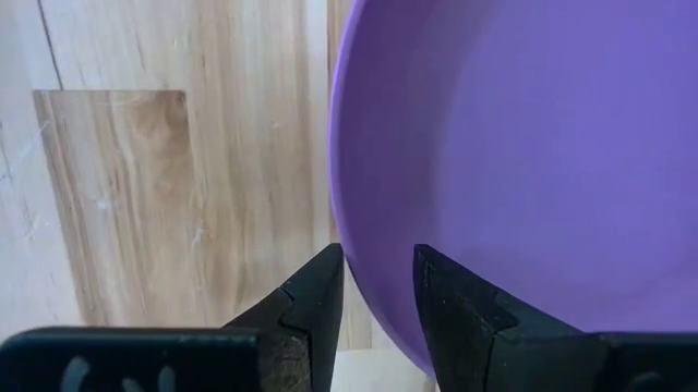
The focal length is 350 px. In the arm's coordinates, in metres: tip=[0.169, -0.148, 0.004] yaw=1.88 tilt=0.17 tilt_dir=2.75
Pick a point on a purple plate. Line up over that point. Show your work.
Purple plate: at (515, 119)
Going straight down, the gripper lands at: (377, 248)
Offset right in the image ≈ 0.054 m
Offset up in the image ≈ 0.044 m
Image right, in the arm's axes = (cos(yaw), sin(yaw)) = (cos(1.88), sin(1.88)) = (-0.304, 0.953)
Image up, in the arm's axes = (-sin(yaw), cos(yaw)) = (-0.953, -0.304)
Move = offset right · image right + offset up · image up = 0.054 · (-0.304, 0.953) + 0.044 · (-0.953, -0.304) = (-0.058, 0.038) m
Target = tip + move = (0.169, -0.148) + (-0.058, 0.038) = (0.111, -0.110) m
Distance to move = √((-0.058)² + 0.038²) = 0.069 m
Lined up already (within 0.02 m)? 0.069 ≥ 0.02, so no
